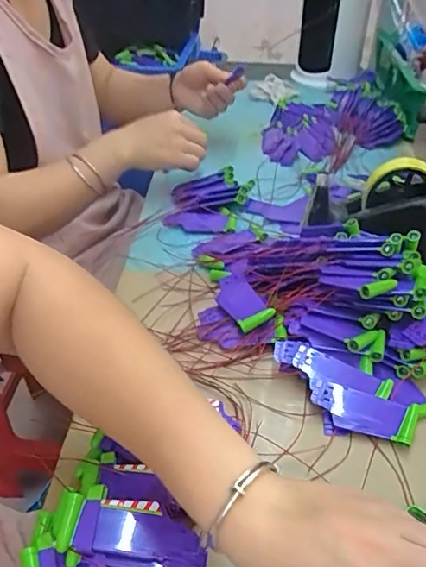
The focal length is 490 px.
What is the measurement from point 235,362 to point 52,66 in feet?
1.755

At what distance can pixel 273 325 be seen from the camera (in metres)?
0.497

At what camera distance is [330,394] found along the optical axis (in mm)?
418

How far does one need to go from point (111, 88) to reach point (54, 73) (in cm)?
23.6

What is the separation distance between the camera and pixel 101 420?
31.6 cm

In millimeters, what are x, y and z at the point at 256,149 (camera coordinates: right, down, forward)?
(77, -204, 905)

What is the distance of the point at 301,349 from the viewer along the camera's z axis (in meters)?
0.452

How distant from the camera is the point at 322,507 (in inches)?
9.56

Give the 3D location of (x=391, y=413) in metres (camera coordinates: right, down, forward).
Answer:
(0.153, 0.112, 0.398)

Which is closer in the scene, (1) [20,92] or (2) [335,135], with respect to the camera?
(1) [20,92]

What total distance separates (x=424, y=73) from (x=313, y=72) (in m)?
0.231

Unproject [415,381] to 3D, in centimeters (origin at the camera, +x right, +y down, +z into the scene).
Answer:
(18.8, 9.2, 43.9)

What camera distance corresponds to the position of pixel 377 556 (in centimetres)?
21.8

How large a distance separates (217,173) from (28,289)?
0.500 m

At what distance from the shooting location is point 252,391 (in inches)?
17.45

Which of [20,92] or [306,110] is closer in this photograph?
[20,92]

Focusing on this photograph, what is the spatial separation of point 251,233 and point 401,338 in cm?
26.3

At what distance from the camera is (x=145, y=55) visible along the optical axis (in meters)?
1.328

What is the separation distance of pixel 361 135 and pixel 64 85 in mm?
486

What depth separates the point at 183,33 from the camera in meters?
1.391

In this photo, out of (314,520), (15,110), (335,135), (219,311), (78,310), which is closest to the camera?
(314,520)

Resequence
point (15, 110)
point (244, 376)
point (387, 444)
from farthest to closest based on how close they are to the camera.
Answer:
point (15, 110) > point (244, 376) > point (387, 444)

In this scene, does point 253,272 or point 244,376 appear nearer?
point 244,376
